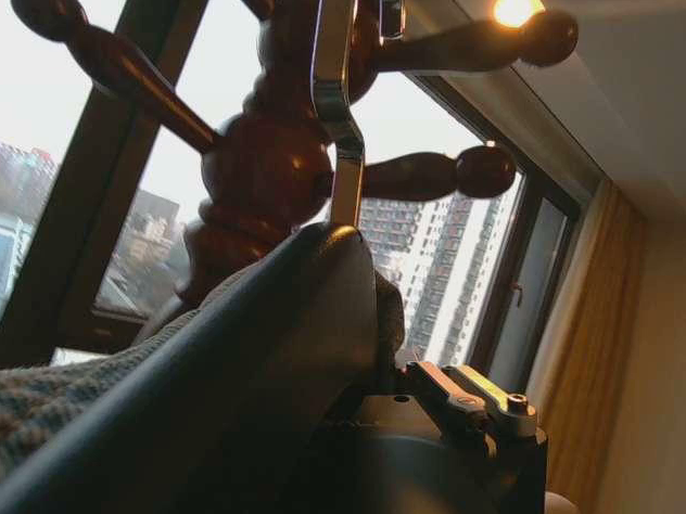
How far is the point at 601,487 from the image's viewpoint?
6.989ft

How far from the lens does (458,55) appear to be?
23.8 cm

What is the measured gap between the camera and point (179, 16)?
1.198 m

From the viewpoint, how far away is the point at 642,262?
2310 millimetres

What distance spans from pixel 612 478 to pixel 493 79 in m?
2.004

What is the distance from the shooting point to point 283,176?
0.250 metres

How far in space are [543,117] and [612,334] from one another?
1.179 metres

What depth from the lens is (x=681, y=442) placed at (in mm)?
1949

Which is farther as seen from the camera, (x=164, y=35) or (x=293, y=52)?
(x=164, y=35)

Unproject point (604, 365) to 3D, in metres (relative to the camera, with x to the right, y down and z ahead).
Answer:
(1.334, 0.560, 2.166)

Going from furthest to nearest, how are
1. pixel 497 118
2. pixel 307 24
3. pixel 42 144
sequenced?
pixel 497 118 → pixel 42 144 → pixel 307 24

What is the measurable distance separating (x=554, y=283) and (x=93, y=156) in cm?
225.1

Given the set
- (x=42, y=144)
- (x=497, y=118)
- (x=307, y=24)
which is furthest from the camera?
(x=497, y=118)

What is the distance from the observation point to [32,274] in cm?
109.2

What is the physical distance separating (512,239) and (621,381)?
96.0 centimetres

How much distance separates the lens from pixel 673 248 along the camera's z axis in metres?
2.250

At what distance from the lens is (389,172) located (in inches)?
9.05

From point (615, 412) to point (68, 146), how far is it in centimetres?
264.9

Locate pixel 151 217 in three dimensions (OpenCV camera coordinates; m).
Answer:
(-0.573, -0.117, 1.259)

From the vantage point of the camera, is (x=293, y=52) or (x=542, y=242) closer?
(x=293, y=52)

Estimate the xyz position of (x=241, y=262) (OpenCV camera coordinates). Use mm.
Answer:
(-61, 4, 254)

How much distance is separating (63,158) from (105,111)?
0.171m

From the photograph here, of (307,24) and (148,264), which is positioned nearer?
(307,24)
